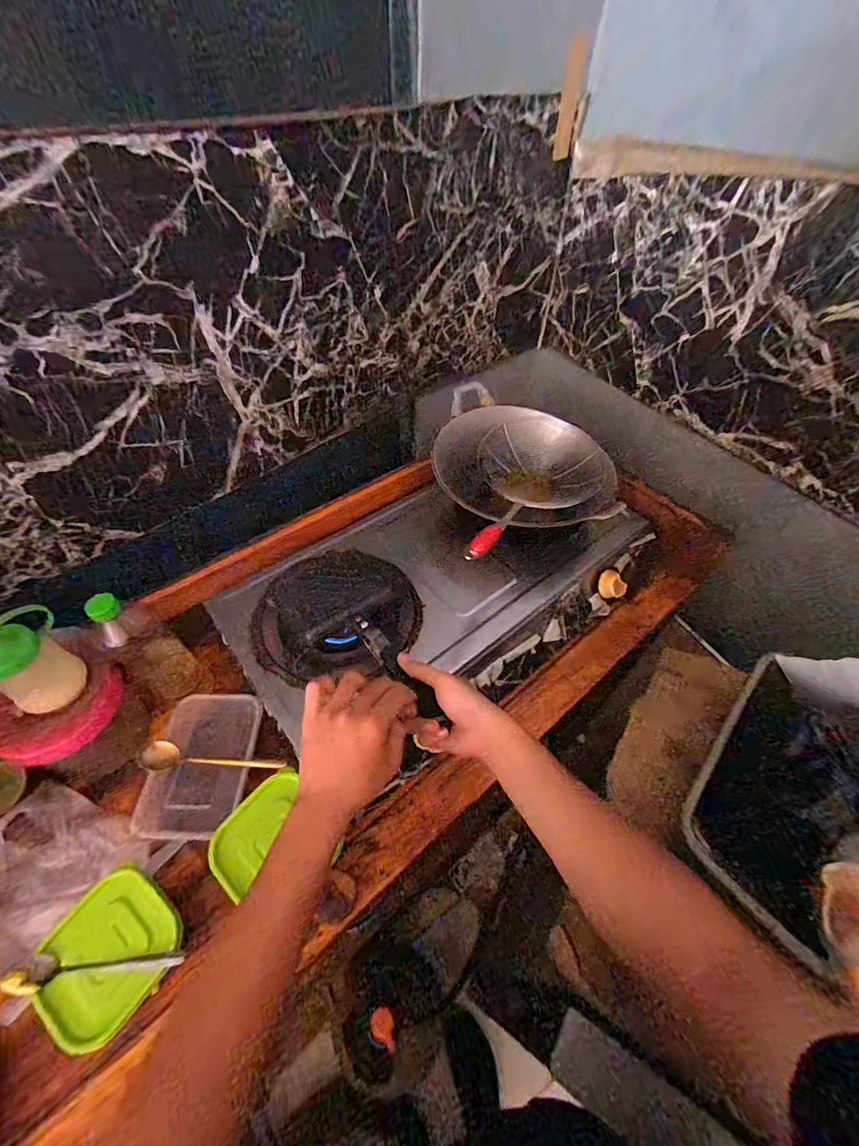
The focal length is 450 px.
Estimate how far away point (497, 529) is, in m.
0.676
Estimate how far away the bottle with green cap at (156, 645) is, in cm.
62.0
